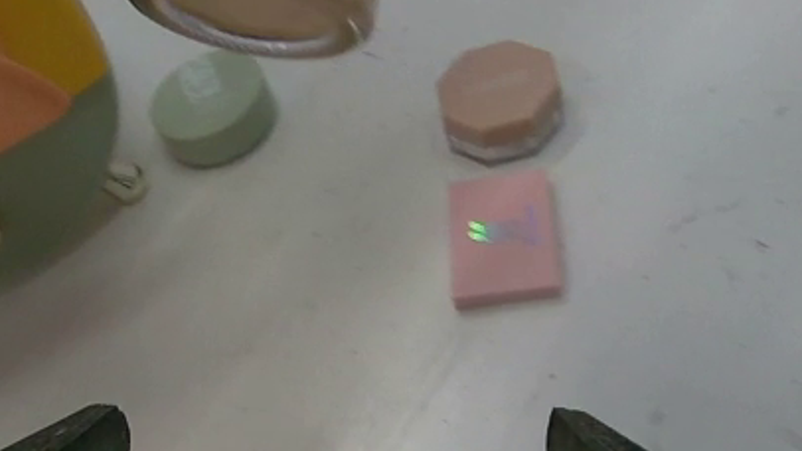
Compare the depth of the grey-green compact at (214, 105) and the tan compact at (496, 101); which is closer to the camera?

The tan compact

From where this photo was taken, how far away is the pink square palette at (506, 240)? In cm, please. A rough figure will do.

Roughly 39 cm

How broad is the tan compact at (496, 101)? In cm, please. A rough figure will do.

Roughly 6 cm

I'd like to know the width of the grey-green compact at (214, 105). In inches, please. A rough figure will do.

Roughly 3 in

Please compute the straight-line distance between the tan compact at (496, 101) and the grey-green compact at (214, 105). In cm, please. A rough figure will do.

Roughly 17 cm

